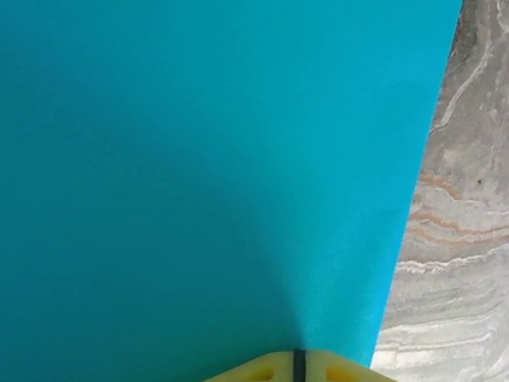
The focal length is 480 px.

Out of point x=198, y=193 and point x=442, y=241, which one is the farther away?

Point x=442, y=241.

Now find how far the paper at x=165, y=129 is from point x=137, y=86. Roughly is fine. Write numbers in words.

Seven millimetres.

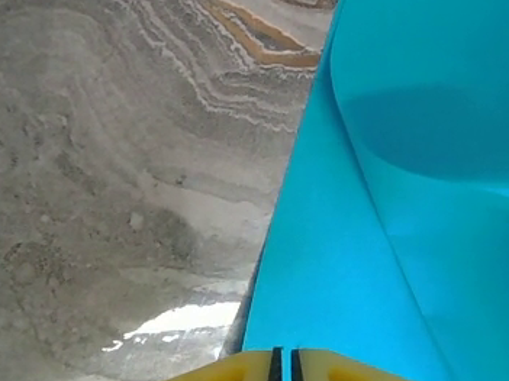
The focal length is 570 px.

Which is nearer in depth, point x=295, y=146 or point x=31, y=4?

Point x=31, y=4.

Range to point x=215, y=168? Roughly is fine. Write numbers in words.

One hundred four millimetres.

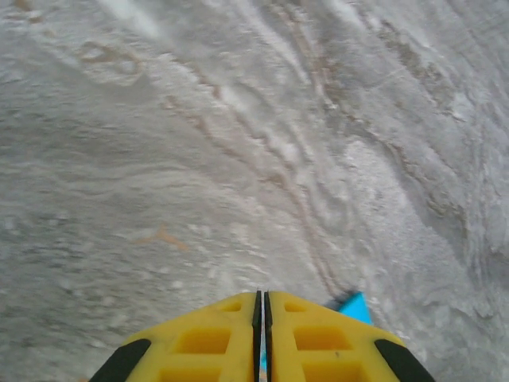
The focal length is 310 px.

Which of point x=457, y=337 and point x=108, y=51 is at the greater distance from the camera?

Point x=457, y=337.

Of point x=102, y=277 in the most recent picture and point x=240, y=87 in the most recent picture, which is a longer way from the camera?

Point x=240, y=87 in the most recent picture.

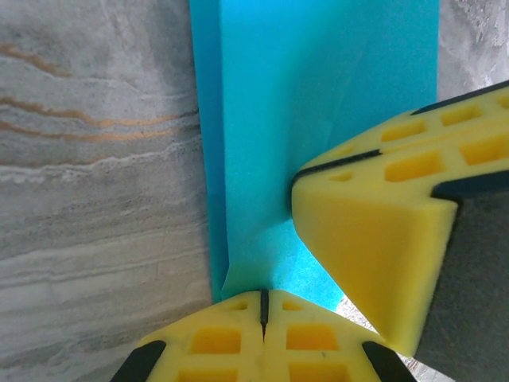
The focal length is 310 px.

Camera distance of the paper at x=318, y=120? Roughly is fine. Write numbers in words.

Eighty-four millimetres.

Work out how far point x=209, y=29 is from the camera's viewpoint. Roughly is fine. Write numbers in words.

Sixty-two millimetres.

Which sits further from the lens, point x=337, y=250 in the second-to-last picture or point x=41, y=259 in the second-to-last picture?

Point x=337, y=250 in the second-to-last picture.

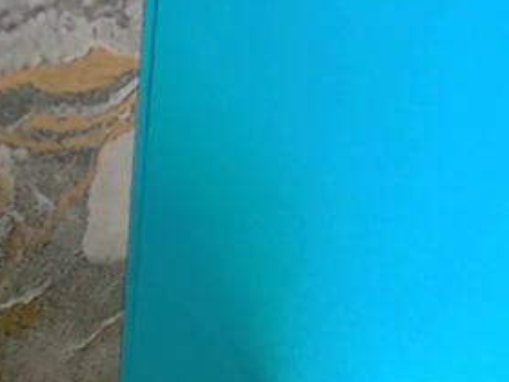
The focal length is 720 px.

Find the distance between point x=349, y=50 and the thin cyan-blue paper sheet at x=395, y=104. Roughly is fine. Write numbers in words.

Eleven millimetres.

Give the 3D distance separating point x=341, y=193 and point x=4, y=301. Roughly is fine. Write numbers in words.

Forty-one millimetres.

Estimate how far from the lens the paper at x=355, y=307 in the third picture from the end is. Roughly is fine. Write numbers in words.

One hundred sixty-seven millimetres.

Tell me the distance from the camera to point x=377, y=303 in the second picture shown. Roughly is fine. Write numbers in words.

One hundred thirty-one millimetres.

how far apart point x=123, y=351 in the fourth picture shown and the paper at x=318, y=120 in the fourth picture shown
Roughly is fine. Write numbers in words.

Seventy-five millimetres.

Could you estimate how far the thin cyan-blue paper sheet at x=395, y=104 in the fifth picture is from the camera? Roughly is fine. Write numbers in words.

Eighty-eight millimetres.

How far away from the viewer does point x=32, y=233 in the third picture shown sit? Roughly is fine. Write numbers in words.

Ninety-six millimetres.

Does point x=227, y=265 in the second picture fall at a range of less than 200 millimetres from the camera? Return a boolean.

True

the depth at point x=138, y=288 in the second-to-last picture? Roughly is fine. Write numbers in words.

Seventy millimetres.

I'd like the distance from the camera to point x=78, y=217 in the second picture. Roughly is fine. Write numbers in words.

Ninety-five millimetres.

